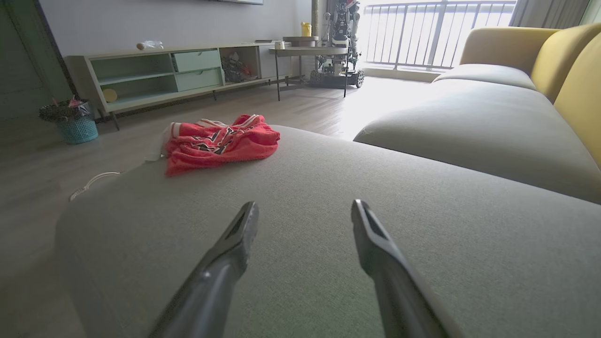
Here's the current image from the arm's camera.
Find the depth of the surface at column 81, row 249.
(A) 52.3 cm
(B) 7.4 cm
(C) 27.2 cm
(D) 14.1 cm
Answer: (C) 27.2 cm
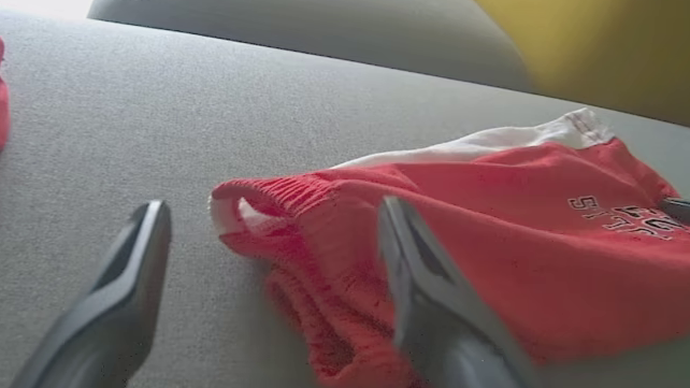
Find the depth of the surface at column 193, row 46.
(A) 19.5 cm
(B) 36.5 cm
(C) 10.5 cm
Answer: (B) 36.5 cm
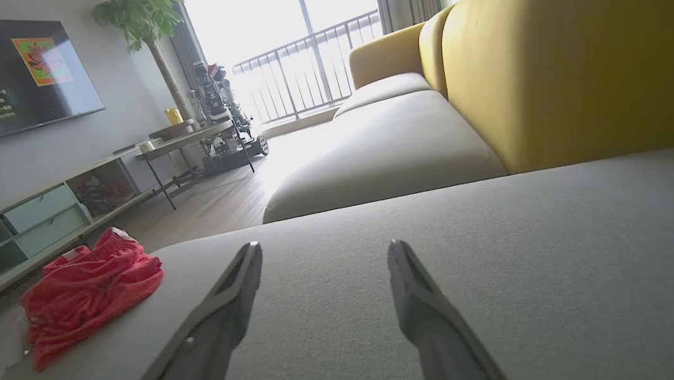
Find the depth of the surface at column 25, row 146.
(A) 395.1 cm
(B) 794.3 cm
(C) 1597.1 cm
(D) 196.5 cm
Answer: (D) 196.5 cm
